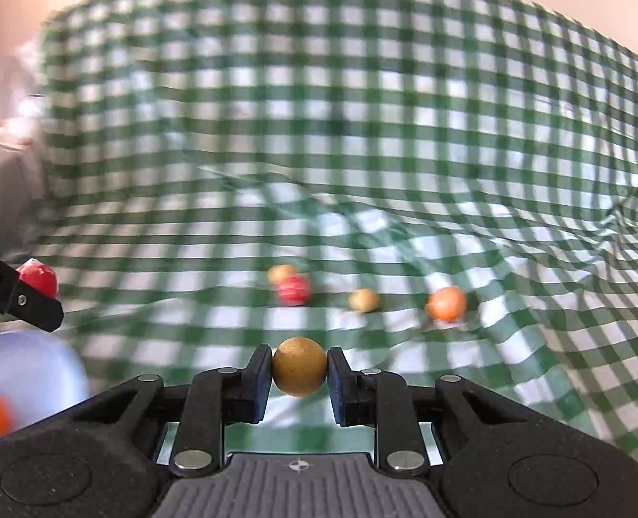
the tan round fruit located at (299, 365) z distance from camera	12 centimeters.
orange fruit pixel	(446, 303)
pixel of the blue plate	(34, 362)
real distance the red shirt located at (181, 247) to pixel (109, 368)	No red shirt in this image.
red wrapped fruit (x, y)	(293, 289)
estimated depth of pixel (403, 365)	31 centimeters.
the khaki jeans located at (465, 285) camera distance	No khaki jeans in view.
